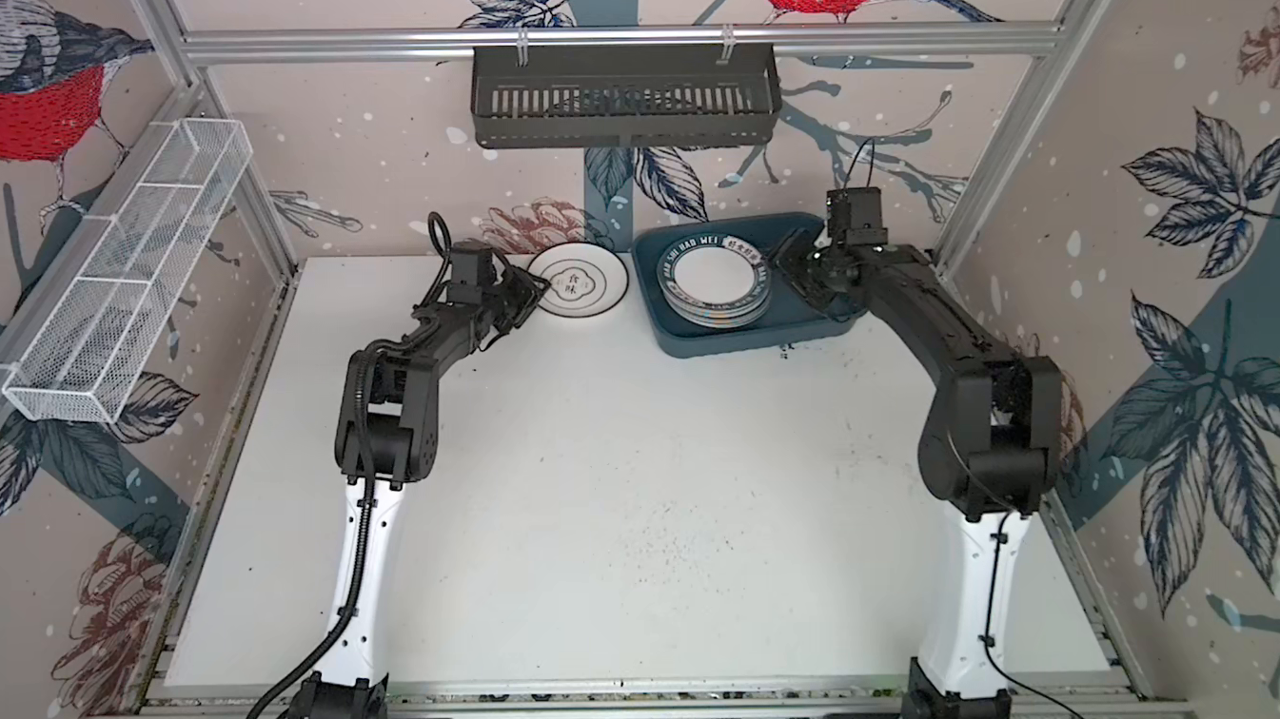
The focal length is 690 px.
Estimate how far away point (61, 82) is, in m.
0.766
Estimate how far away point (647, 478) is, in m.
0.960
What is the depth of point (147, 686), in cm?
81.7
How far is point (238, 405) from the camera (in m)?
1.098
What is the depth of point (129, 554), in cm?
85.6
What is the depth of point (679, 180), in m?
1.162
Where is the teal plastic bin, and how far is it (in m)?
(677, 335), 1.076 m
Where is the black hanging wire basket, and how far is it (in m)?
(580, 97), 1.075 m
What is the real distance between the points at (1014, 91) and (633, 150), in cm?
56.6
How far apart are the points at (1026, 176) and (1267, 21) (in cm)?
41.8
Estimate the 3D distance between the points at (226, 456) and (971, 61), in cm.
123.4
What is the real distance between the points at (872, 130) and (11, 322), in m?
1.129
